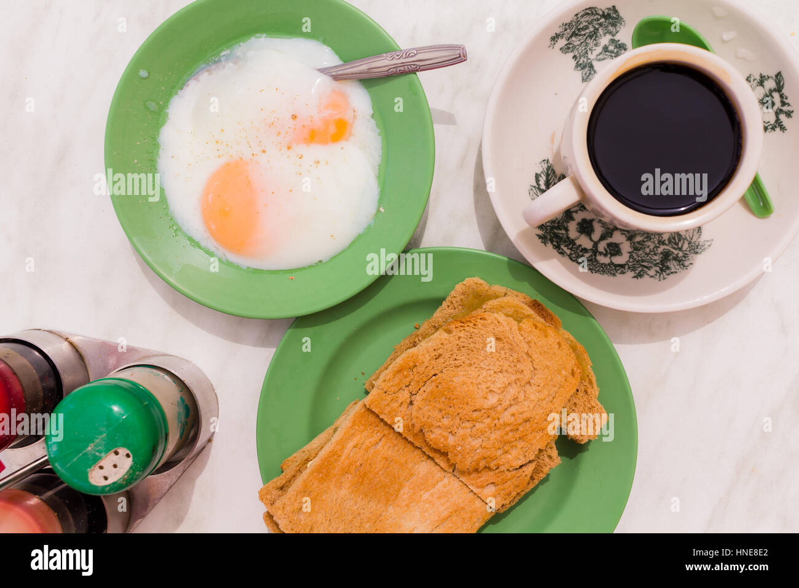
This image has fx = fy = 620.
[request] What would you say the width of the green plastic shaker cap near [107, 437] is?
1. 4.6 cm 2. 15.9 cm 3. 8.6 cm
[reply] 1
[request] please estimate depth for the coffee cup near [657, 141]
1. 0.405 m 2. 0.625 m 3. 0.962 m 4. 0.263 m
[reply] 4
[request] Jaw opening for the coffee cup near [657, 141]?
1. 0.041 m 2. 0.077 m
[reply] 2
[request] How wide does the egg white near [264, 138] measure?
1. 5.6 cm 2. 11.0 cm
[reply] 2
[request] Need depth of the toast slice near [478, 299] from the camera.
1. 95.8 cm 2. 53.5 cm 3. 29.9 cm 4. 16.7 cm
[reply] 3
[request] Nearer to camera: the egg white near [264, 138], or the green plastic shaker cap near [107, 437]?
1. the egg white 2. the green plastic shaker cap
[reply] 2
